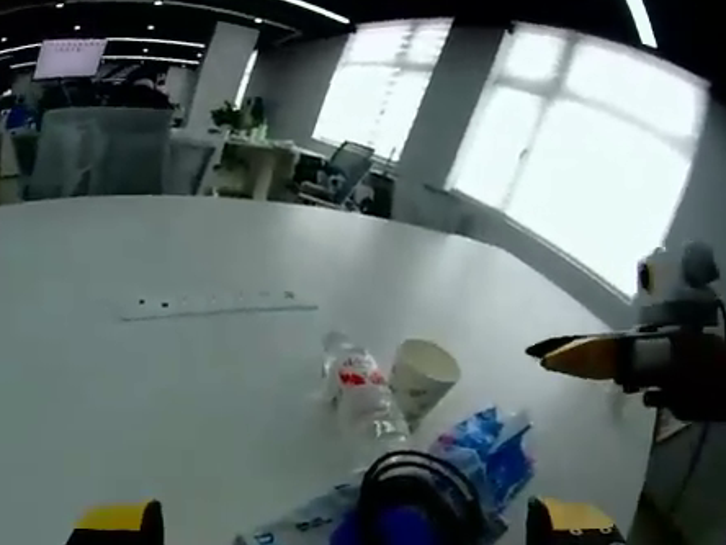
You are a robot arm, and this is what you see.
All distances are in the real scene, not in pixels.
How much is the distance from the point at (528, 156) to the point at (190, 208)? 2.428 metres
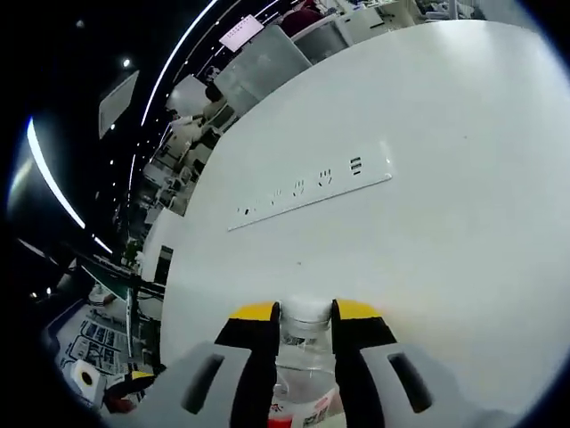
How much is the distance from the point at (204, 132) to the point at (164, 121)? 2.728 metres
